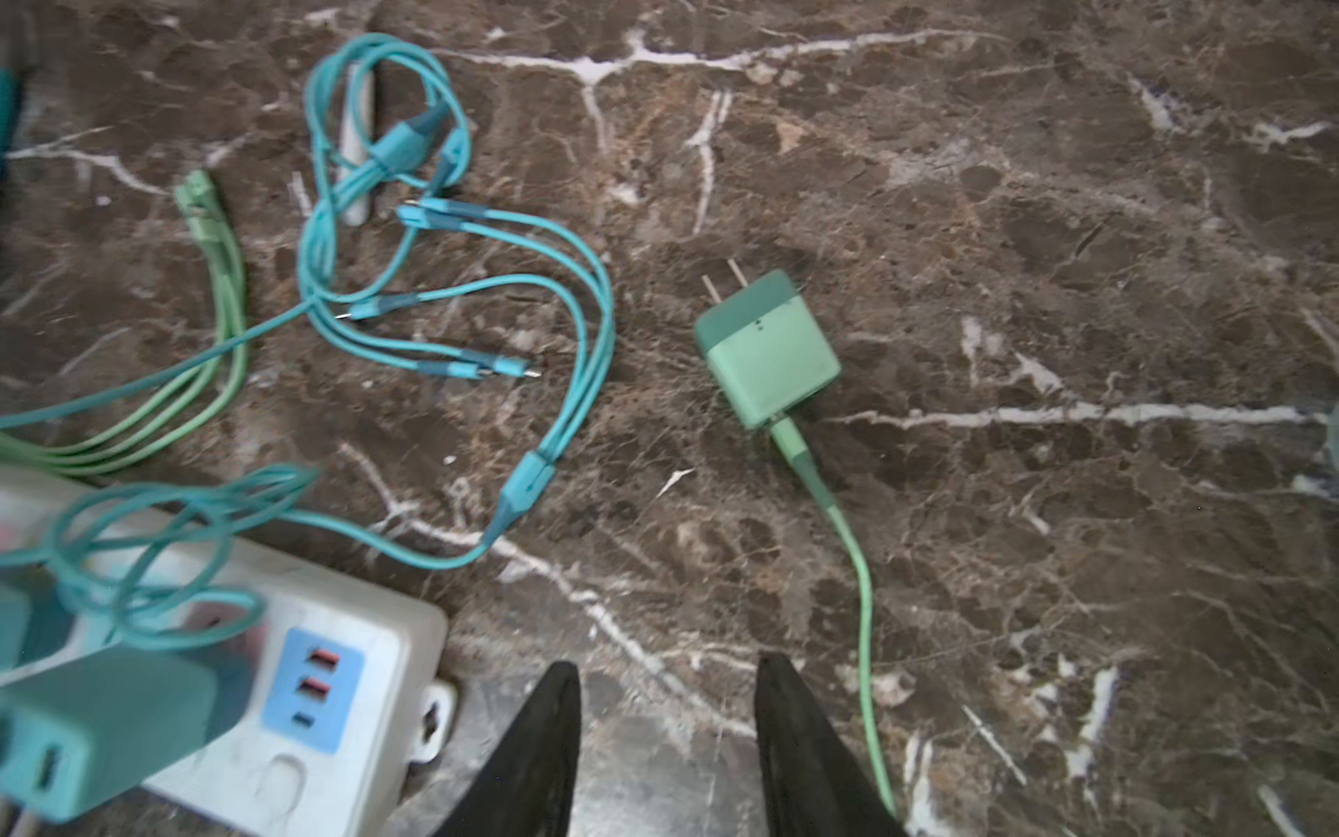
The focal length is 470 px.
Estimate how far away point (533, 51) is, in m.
0.240
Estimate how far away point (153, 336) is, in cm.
23.8
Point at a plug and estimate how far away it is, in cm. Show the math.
Position in the image: (764, 347)
Opposite edges: (732, 295), (796, 402)
Span in the image = sqrt((796 - 732)^2 + (402 - 295)^2) = 125 px
Real span: about 4.5 cm
Distance = focal length * real span / span in the image = 470 * 4.5 / 125 = 16.9 cm
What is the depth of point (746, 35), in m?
0.229
